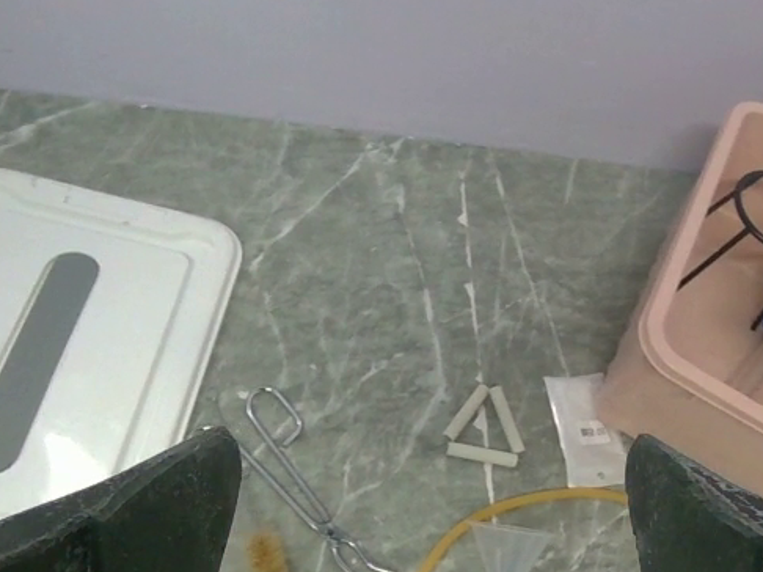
Operator: For someone standing behind the camera and facing the same way, is the white lid to their left or right of the small white packet at pixel (591,442)?
(1) left (2) right
Robot: (1) left
Operator: Which appears later when sweeping across the photo from right to left, the white lid or the small white packet at pixel (591,442)?
(1) the small white packet (2) the white lid
Robot: (2) the white lid
